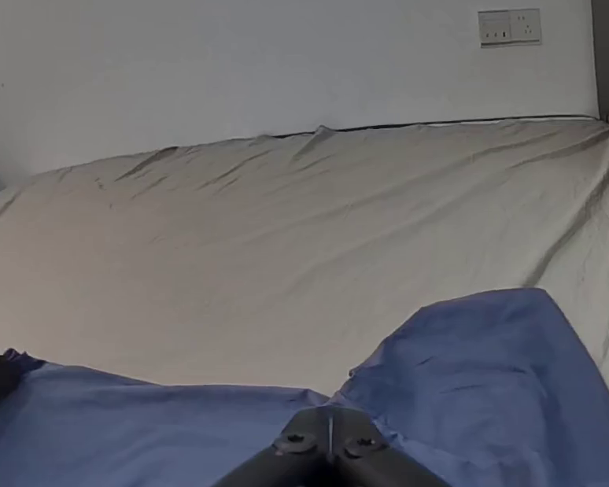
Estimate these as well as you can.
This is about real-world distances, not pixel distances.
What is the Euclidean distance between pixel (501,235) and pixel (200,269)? The distance is about 411 millimeters.
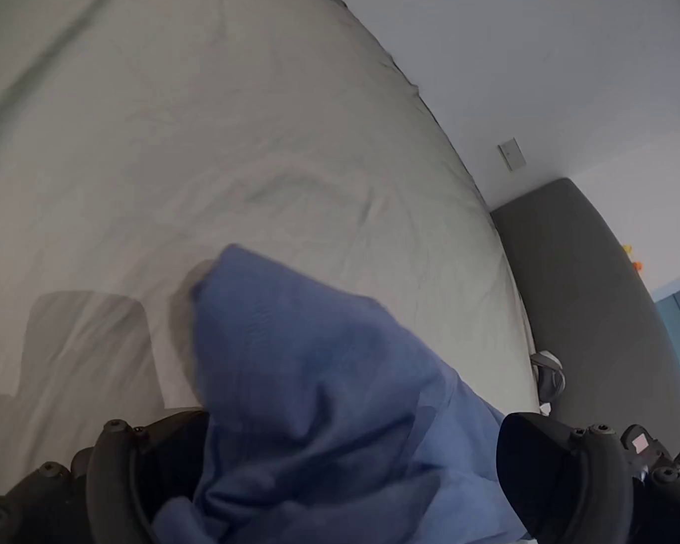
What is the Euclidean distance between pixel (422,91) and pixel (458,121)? The distance is about 222 millimeters.
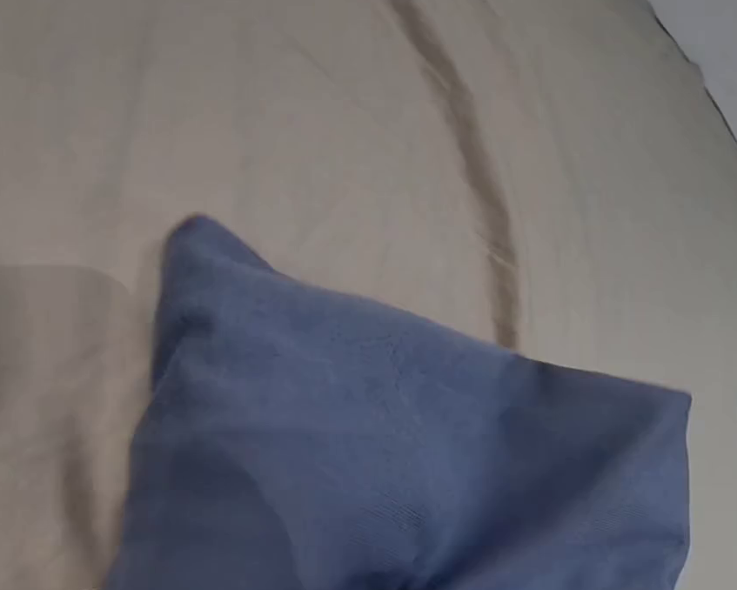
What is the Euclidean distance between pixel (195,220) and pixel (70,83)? The distance is about 63 millimeters.
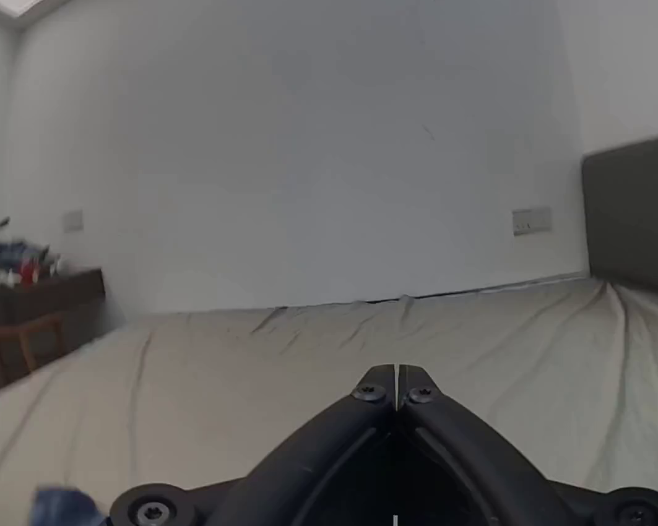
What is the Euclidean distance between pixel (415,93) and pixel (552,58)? The distance is about 641 millimeters.
